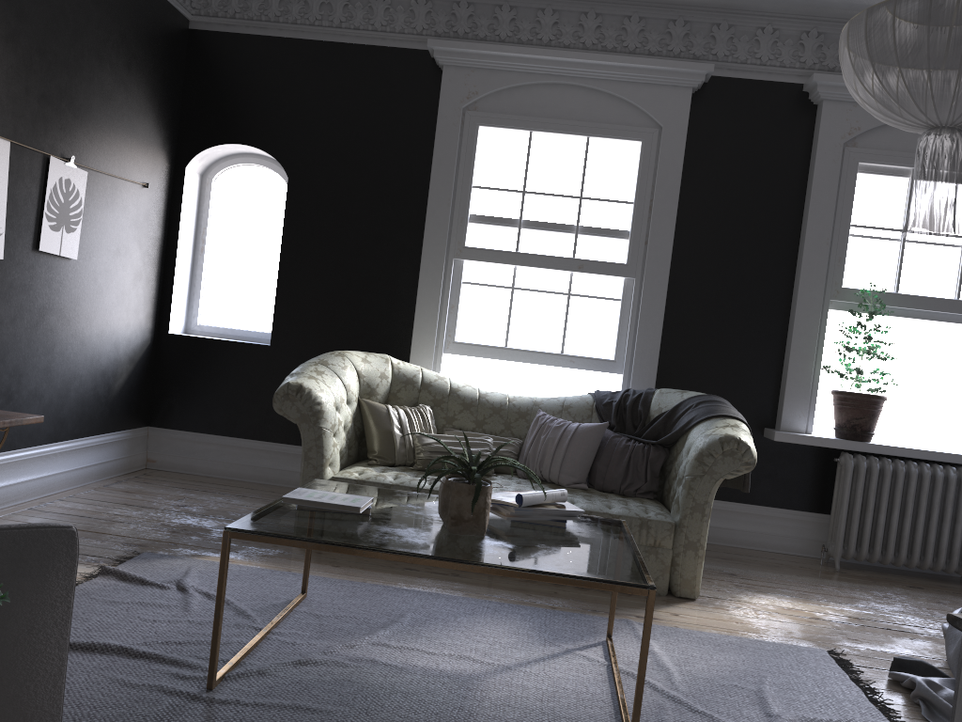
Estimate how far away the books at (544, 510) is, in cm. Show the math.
Opposite edges: (492, 509), (582, 509)
Real span ≈ 37.9 cm
Span in the image = 582 − 492 = 90 px
Focal length ≈ 830 px
Depth = focal length × real span / span in the image = 830 × 37.9 / 90 = 349.5 cm
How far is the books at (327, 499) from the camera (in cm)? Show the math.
Opposite edges: (284, 495), (370, 507)
Real span ≈ 34.0 cm
Span in the image = √((370 − 284)² + (507 − 495)²) = 87 px
Depth = focal length × real span / span in the image = 830 × 34.0 / 87 = 324.4 cm
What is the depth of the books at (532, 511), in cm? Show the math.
Opposite edges: (491, 511), (582, 510)
Real span ≈ 38.5 cm
Span in the image = √((582 − 491)² + (511 − 510)²) = 91 px
Depth = focal length × real span / span in the image = 830 × 38.5 / 91 = 351.2 cm
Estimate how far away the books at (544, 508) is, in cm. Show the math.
Opposite edges: (512, 506), (584, 510)
Real span ≈ 30.5 cm
Span in the image = √((584 − 512)² + (510 − 506)²) = 72 px
Depth = focal length × real span / span in the image = 830 × 30.5 / 72 = 351.6 cm
